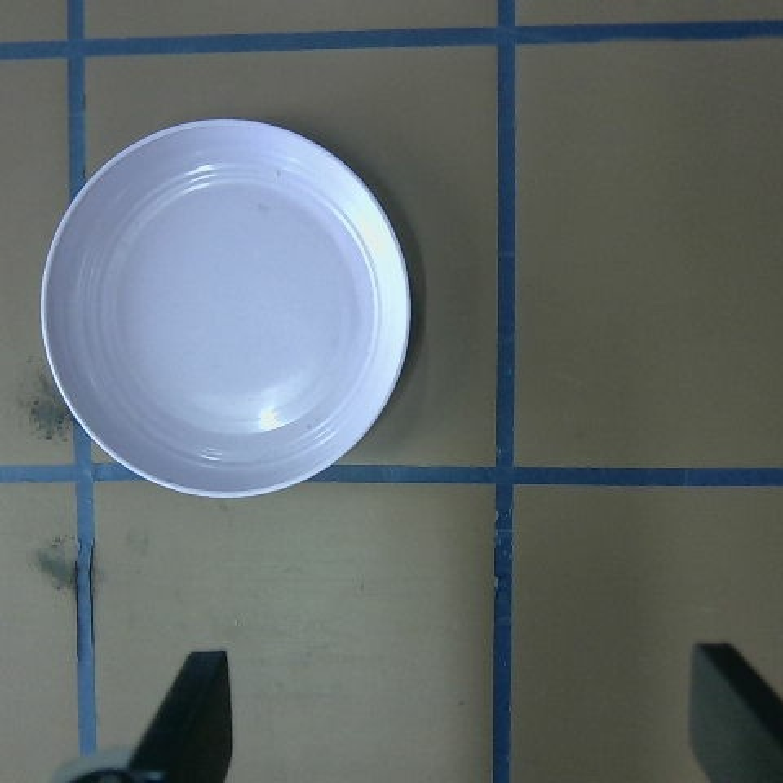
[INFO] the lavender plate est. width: 198 millimetres.
